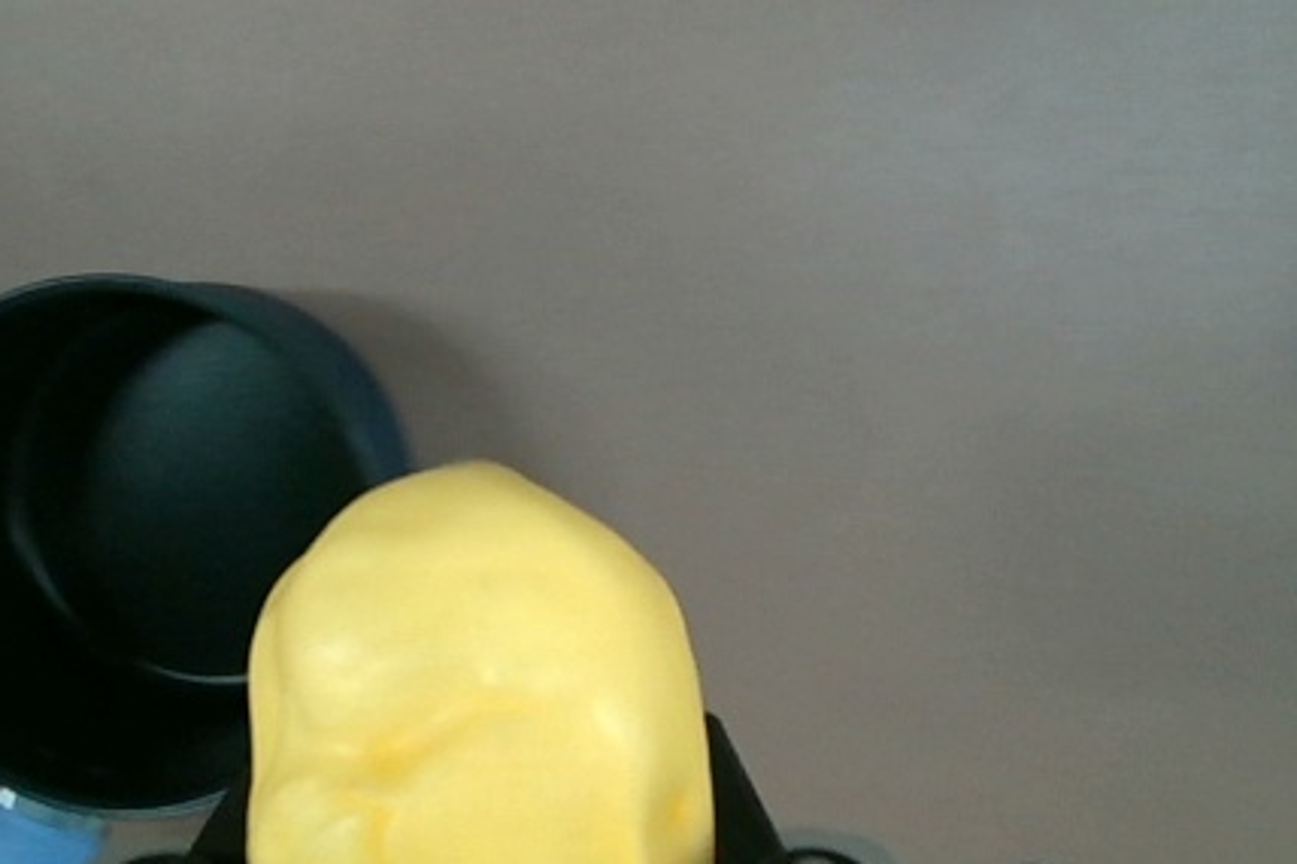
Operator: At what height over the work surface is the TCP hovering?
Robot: 27 cm
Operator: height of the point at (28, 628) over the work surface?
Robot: 2 cm
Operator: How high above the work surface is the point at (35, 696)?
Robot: 4 cm
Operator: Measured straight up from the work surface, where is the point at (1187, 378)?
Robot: 0 cm
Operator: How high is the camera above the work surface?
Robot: 43 cm
